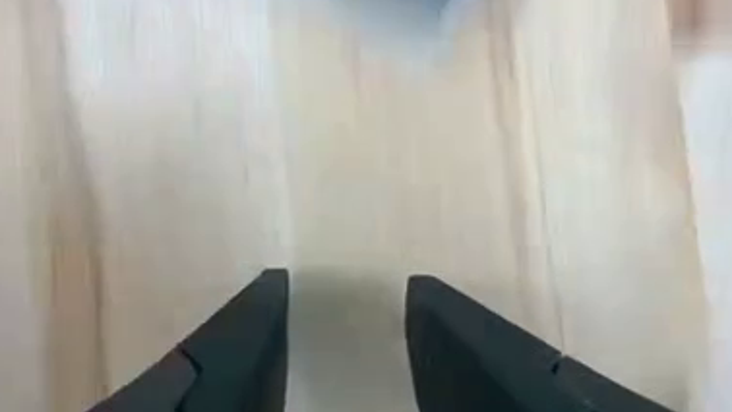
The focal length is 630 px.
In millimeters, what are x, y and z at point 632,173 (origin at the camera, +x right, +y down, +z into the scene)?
(52, -7, 130)

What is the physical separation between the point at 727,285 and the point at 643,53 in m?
0.051

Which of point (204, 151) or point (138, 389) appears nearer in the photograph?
point (138, 389)

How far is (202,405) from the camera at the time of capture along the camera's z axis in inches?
2.38

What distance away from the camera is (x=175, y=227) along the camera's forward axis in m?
0.109

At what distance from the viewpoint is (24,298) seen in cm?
10.6

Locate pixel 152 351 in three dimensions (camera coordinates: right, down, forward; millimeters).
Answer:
(-38, 26, 107)

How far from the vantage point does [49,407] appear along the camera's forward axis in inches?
4.12

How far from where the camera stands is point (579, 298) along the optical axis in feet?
0.408

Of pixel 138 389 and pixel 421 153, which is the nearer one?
pixel 138 389

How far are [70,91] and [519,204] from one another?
86 mm

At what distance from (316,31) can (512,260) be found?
56mm

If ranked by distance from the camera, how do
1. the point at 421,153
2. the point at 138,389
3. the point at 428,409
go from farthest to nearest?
the point at 421,153, the point at 428,409, the point at 138,389

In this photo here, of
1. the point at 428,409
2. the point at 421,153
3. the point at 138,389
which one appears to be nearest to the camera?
the point at 138,389

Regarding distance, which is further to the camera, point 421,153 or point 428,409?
point 421,153

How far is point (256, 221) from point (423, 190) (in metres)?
0.031

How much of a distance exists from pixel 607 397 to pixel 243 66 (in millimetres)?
78

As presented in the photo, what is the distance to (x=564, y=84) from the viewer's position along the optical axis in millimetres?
126

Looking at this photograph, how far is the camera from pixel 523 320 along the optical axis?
120mm

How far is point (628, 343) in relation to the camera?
12.7 cm

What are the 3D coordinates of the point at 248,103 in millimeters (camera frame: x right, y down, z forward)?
(-21, -18, 111)

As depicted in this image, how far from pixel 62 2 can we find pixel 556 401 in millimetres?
102

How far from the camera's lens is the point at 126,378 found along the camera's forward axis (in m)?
0.106
